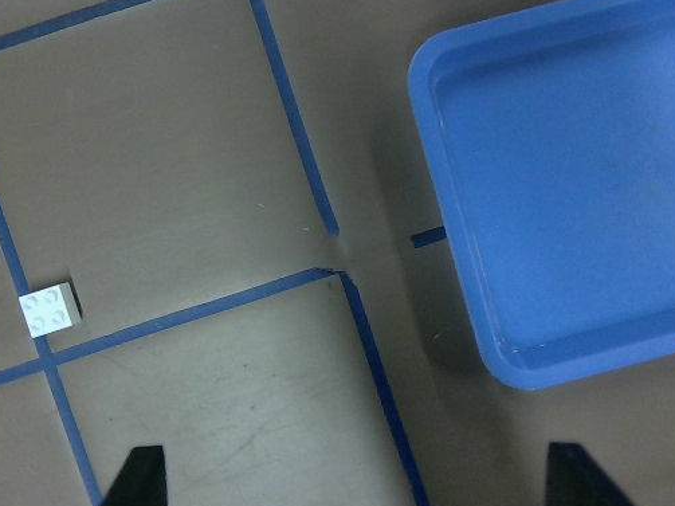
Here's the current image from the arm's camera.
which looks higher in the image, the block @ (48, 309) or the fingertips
the block @ (48, 309)

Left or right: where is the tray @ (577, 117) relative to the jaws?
right

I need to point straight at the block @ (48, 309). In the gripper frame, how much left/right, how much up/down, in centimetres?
left: 21.4, down: 3.8

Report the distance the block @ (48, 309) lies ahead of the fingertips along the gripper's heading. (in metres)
0.314

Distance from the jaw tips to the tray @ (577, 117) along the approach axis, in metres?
0.321

